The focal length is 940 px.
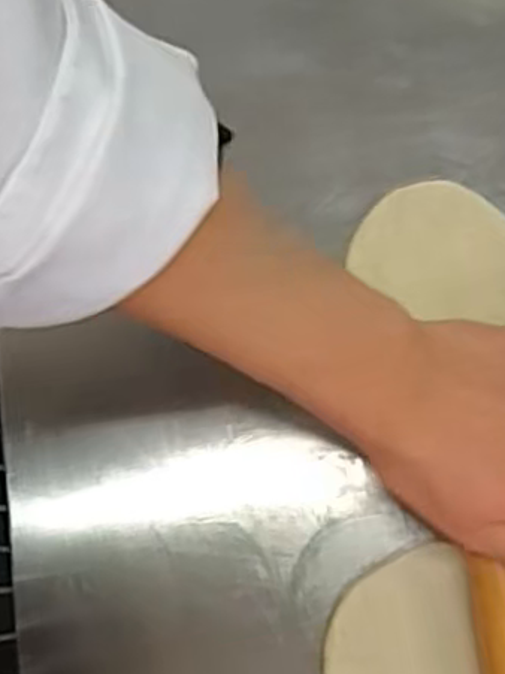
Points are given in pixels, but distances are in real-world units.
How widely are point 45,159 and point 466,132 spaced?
28.3 centimetres

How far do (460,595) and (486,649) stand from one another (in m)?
0.031

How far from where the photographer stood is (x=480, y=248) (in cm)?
47.0

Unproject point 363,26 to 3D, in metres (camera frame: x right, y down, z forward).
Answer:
(0.061, -0.171, 0.508)

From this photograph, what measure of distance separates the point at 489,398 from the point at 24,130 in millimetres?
215

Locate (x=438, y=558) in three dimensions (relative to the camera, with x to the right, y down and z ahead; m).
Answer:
(0.088, 0.104, 0.445)

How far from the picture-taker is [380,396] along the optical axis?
1.203 feet

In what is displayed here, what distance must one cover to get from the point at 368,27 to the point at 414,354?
21.9 centimetres

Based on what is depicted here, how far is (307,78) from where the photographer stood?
50.5cm

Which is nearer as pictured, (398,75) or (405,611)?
(405,611)

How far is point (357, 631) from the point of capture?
17.49 inches

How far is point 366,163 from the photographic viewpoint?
1.624ft

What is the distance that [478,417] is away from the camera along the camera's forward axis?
0.383 metres

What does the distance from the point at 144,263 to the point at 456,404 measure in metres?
0.149

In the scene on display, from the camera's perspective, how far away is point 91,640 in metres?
0.572

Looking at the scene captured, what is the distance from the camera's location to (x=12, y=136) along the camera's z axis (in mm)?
270

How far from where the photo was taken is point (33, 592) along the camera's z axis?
1.855 ft

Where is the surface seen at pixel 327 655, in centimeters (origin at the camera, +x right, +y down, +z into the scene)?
(3.6, 14.6, 44.5)
